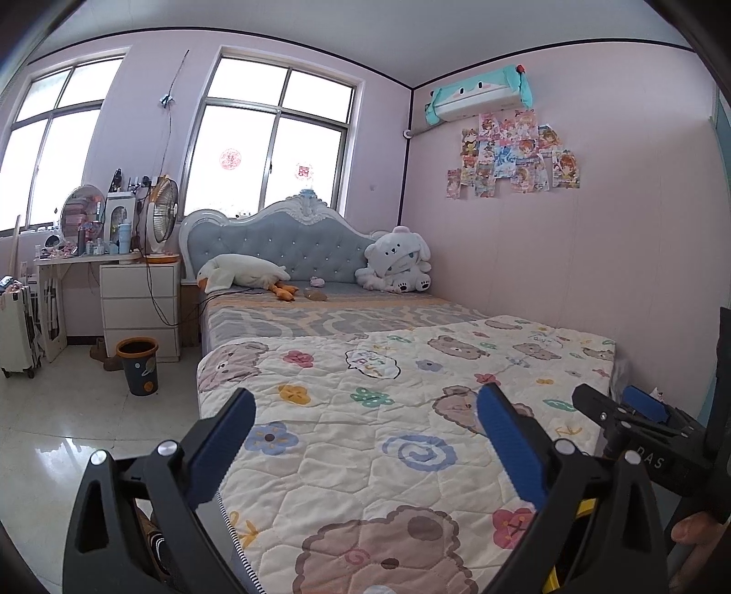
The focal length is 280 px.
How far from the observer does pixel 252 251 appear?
199.0 cm

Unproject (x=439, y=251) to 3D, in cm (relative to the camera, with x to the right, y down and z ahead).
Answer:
(65.2, -53.7, 241.5)

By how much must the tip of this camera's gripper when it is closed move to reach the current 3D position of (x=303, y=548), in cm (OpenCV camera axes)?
(-6.4, 20.9, 7.5)

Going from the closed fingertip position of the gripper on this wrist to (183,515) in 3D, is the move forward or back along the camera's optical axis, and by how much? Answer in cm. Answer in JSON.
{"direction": "back", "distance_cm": 8.8}

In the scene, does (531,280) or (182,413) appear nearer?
(182,413)

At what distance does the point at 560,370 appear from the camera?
0.84 m

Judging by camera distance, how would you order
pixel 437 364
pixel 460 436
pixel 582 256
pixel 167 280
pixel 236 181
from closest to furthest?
pixel 460 436
pixel 437 364
pixel 582 256
pixel 167 280
pixel 236 181

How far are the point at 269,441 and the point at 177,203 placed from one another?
75.00 inches

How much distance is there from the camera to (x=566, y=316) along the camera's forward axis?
146.8 cm

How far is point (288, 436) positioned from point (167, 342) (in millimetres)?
1675

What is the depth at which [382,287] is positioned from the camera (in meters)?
2.39

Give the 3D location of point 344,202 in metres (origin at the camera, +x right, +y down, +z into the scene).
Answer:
(-0.201, -1.021, 2.496)

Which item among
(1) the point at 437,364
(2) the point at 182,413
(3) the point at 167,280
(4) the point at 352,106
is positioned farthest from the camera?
(4) the point at 352,106

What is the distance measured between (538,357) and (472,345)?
29.9cm

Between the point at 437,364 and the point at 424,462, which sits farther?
the point at 437,364

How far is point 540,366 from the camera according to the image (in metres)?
0.88

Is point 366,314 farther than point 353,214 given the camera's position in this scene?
No

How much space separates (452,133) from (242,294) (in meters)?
2.25

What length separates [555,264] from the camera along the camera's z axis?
4.982 feet

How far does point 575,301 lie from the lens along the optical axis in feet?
4.63

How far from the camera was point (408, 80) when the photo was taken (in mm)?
2333

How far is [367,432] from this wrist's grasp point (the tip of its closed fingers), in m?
0.36

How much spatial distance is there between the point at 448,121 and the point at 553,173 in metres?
1.24

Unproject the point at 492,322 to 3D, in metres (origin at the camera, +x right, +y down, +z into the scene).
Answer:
(0.754, 0.069, 1.559)

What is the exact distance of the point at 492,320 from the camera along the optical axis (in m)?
1.62

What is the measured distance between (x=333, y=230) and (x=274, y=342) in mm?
1759

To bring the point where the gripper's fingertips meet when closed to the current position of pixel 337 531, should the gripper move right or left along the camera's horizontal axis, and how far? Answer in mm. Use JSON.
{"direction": "left", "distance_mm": 31}
